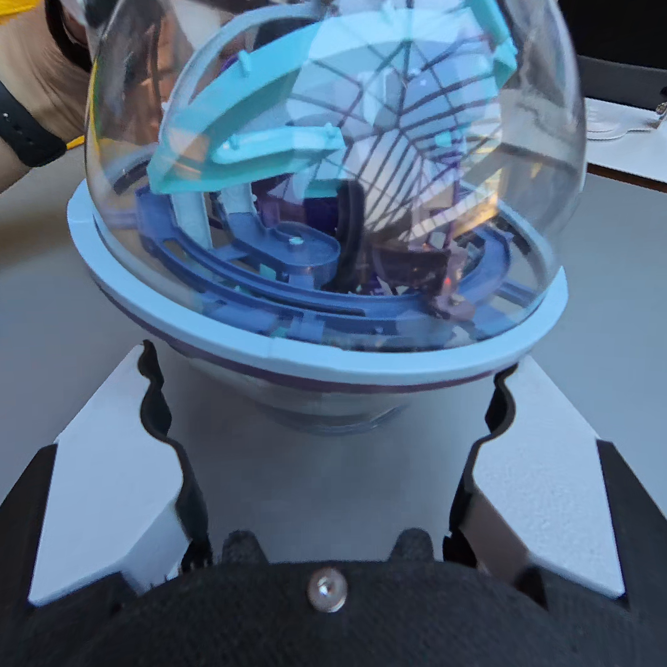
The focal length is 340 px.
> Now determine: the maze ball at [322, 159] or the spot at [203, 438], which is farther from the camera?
the spot at [203, 438]
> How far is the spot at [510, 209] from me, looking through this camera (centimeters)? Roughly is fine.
8 centimeters
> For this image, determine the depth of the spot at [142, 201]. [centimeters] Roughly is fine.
8 centimeters
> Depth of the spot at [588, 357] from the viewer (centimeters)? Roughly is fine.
20 centimeters
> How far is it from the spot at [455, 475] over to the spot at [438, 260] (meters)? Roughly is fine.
0.12 meters
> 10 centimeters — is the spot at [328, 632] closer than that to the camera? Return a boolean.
true
